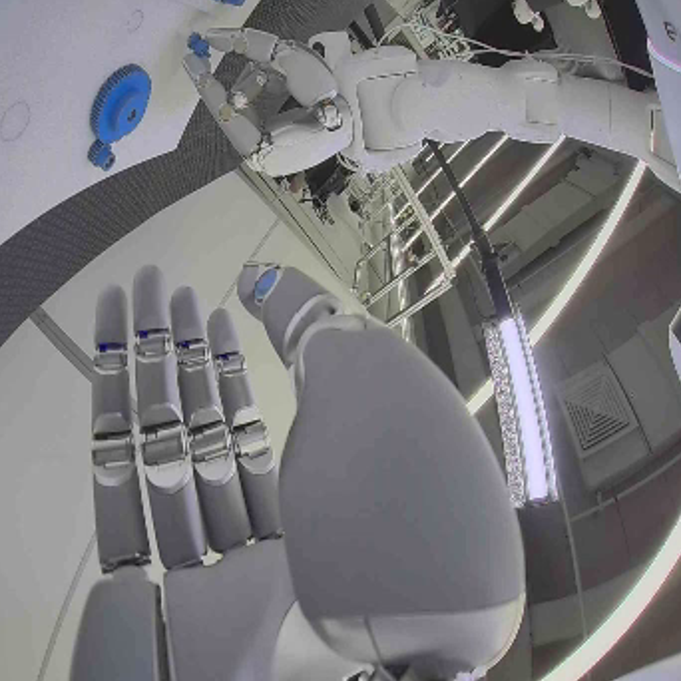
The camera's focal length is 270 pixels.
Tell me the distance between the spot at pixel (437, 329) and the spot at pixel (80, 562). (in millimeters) 2700mm
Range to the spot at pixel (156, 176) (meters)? 0.312m
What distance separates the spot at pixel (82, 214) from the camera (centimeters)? 19.8cm
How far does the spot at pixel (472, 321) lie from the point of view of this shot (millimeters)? 2154mm
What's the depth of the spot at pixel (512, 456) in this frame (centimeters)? 49.5cm
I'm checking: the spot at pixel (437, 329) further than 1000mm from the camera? yes
